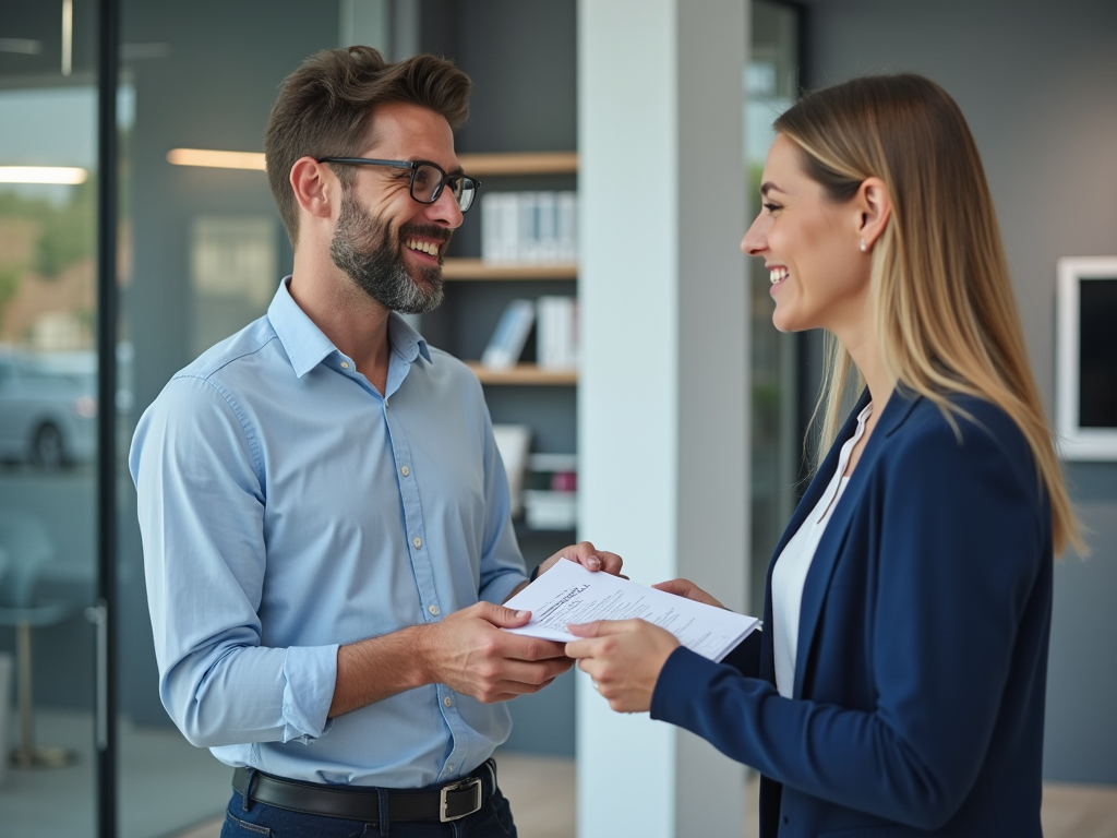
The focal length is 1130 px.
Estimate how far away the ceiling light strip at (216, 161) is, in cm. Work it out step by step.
Edges: (166, 155), (265, 162)
Actual size ~ 36.1 cm
Size in the image = sqrt((265 - 166)**2 + (162 - 155)**2) = 99 px
Depth = focal length * actual size / size in the image = 1130 * 36.1 / 99 = 412.1 cm
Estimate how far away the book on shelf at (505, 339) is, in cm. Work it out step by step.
Edges: (528, 300), (493, 369)
Actual size ~ 34.4 cm
Size in the image = sqrt((528 - 493)**2 + (369 - 300)**2) = 77 px
Depth = focal length * actual size / size in the image = 1130 * 34.4 / 77 = 504.8 cm
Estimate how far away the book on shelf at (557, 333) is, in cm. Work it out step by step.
Edges: (557, 296), (557, 370)
Actual size ~ 32.4 cm
Size in the image = 370 - 296 = 74 px
Depth = focal length * actual size / size in the image = 1130 * 32.4 / 74 = 494.8 cm
